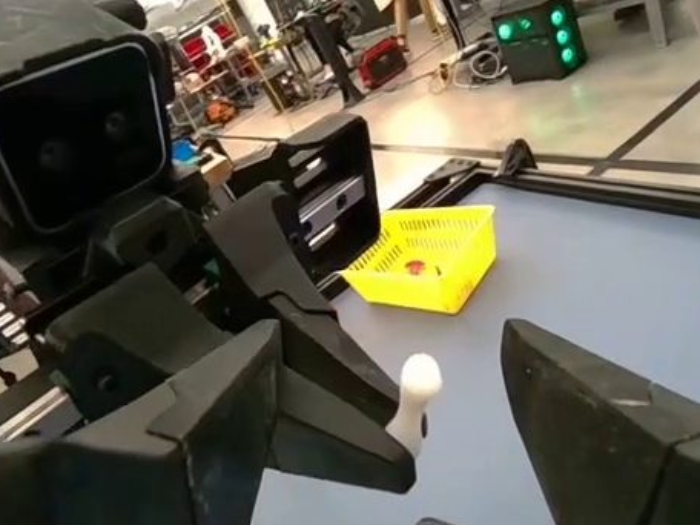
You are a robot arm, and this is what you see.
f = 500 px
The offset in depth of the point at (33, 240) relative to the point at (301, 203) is -4.7 centimetres.
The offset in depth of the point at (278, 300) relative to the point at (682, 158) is -185.7 centimetres.
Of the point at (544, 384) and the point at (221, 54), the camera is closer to the point at (544, 384).
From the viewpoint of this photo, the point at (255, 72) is 487.6 centimetres away.
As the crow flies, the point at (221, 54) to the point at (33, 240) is 514.3 centimetres.
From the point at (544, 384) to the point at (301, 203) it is 11.6 centimetres.
